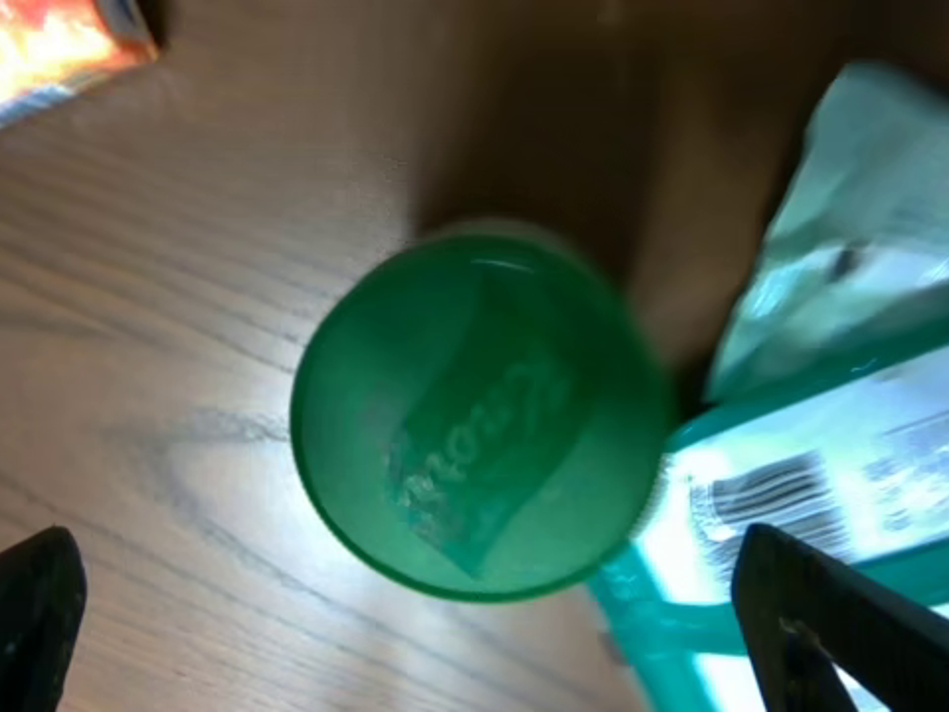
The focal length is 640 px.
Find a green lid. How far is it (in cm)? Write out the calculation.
Location: (483, 424)
Endpoints: (353, 291), (613, 551)
Apparent span = √((613 − 353)² + (551 − 291)²) = 368 px
True span ≈ 6.4 cm
Distance = focal length × true span ÷ apparent span = 640 × 6.4 ÷ 368 = 11.1 cm
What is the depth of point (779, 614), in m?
0.078
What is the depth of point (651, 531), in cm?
16.8
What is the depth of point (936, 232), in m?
0.144
